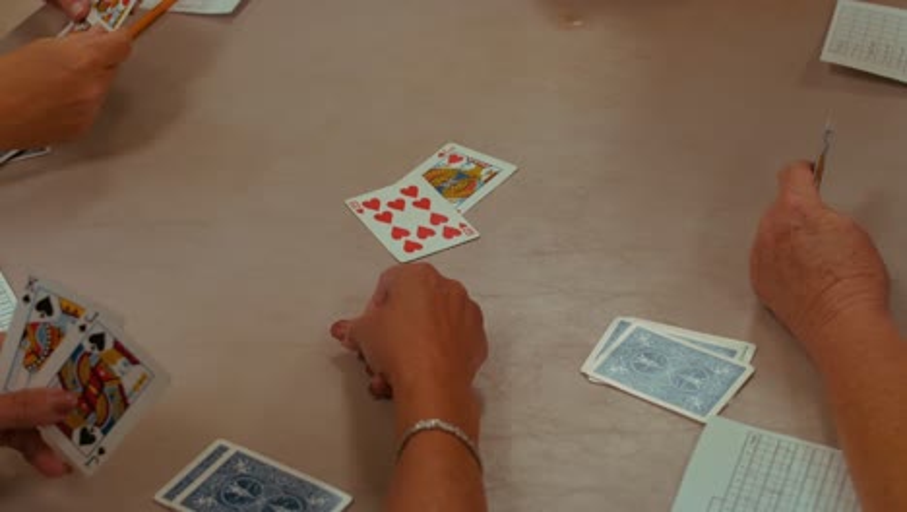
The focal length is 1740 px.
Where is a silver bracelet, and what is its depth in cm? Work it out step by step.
Location: (442, 429)
Edges: (407, 431), (477, 447)
Size in the image = √((477 − 407)² + (447 − 431)²) = 72 px
True size ≈ 5.2 cm
Depth = focal length × true size / size in the image = 1740 × 5.2 / 72 = 125.7 cm
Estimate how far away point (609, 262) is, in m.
1.47
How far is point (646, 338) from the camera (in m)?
1.39
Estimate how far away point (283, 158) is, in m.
1.63
